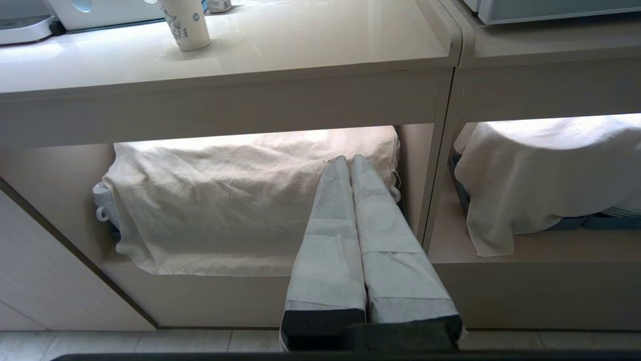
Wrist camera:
Need depth of the point at [394, 70] from the camera. Use a full sentence.
Answer:
The image puts the point at [394, 70] at a depth of 435mm.
For this photo, is the point at [493, 319] or the point at [617, 59] closer to the camera? Use a full sentence.
Answer:
Between the point at [493, 319] and the point at [617, 59], the one that comes first in depth is the point at [617, 59].
Find the depth of the point at [269, 199]. Use a full sentence.
Answer:
From where the picture was taken, the point at [269, 199] is about 764mm away.
Give me the depth of the point at [77, 236]. Use a full sentence.
Answer:
From the viewpoint of this photo, the point at [77, 236] is 788mm away.
Between the point at [148, 74] and the point at [618, 234], what's closest to the camera? Use a full sentence.
Answer:
When the point at [148, 74] and the point at [618, 234] are compared by distance to the camera, the closer is the point at [148, 74].
